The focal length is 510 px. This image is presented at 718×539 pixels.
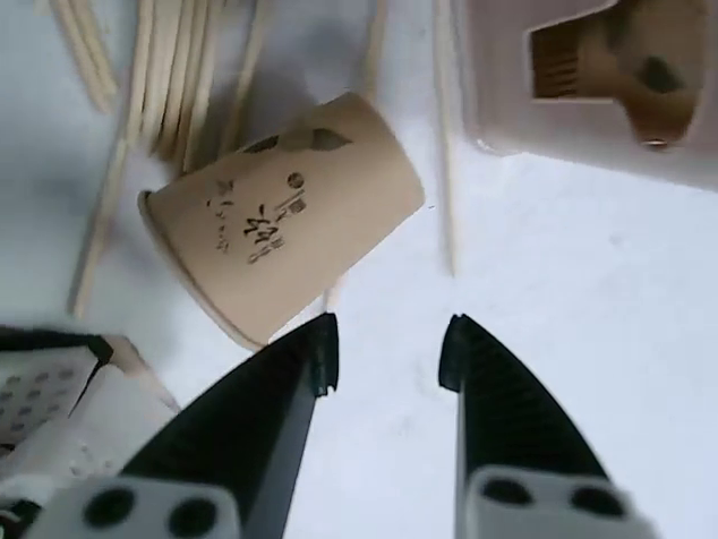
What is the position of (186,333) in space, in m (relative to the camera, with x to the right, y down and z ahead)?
(-0.080, 0.030, 0.239)

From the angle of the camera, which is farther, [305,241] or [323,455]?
[323,455]

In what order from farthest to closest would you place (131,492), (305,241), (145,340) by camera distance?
(145,340)
(305,241)
(131,492)

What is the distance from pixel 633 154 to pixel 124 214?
0.19 metres

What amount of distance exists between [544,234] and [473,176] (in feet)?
0.17

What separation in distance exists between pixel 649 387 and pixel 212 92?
0.934ft

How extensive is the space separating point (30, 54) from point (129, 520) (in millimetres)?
194

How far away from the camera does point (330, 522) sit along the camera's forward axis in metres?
0.28

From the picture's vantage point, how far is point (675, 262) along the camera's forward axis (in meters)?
0.28

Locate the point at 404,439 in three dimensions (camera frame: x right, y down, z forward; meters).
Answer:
(0.025, 0.093, 0.280)

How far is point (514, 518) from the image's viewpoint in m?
0.07

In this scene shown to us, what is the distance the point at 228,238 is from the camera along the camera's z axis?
0.562 feet

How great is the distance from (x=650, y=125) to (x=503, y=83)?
0.09 meters

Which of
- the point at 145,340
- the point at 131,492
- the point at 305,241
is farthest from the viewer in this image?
the point at 145,340

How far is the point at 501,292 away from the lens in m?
0.26

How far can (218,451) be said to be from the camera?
3.56 inches

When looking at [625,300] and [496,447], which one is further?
[625,300]

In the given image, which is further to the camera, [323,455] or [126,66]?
[323,455]

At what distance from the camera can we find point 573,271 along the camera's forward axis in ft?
0.88

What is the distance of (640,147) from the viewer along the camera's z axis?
0.14 metres

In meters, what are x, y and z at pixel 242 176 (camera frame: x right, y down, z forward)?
(-0.040, -0.033, 0.179)

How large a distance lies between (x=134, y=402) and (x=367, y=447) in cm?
12.1

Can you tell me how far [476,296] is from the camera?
0.858ft
